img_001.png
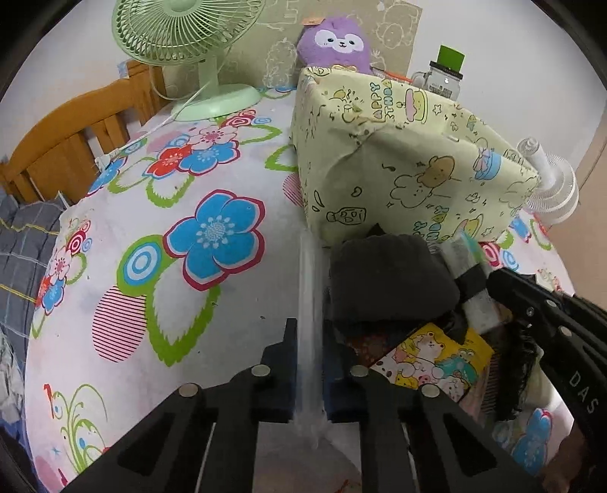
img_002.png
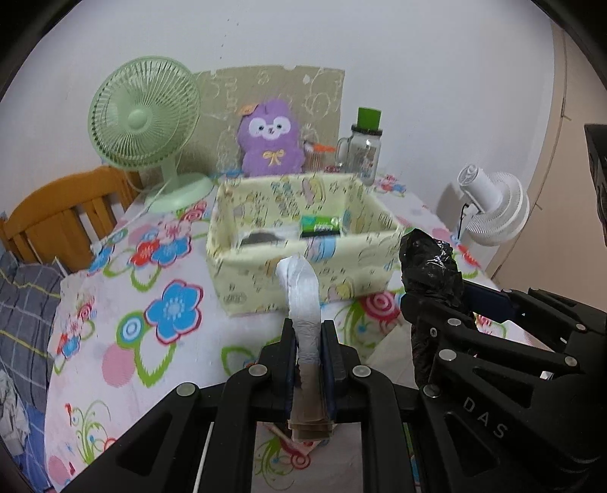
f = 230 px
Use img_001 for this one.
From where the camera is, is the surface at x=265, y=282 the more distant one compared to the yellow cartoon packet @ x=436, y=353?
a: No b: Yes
b: Yes
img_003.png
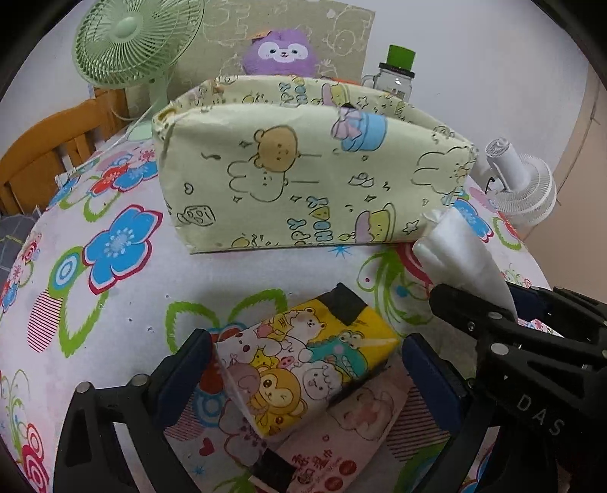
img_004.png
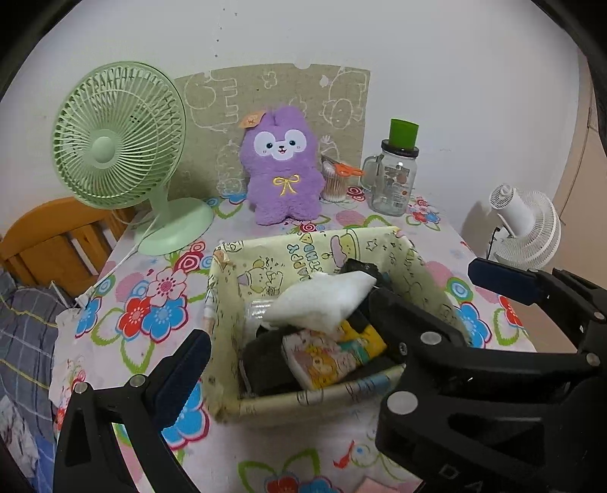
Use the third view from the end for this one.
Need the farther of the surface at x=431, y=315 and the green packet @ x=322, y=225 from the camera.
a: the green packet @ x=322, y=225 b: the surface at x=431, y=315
a: the green packet @ x=322, y=225
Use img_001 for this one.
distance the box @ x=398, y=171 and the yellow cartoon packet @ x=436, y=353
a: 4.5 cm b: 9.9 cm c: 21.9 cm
b: 9.9 cm
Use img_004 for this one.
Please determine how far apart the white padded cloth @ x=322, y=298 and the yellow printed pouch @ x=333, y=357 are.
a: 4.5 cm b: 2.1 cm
a: 4.5 cm
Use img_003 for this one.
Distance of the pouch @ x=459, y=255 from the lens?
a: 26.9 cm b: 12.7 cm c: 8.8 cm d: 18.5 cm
c: 8.8 cm
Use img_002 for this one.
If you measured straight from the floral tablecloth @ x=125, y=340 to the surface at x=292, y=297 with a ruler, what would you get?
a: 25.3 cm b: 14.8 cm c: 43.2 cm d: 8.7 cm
a: 25.3 cm
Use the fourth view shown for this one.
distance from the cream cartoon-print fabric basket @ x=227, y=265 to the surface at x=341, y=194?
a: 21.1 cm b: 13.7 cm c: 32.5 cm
c: 32.5 cm
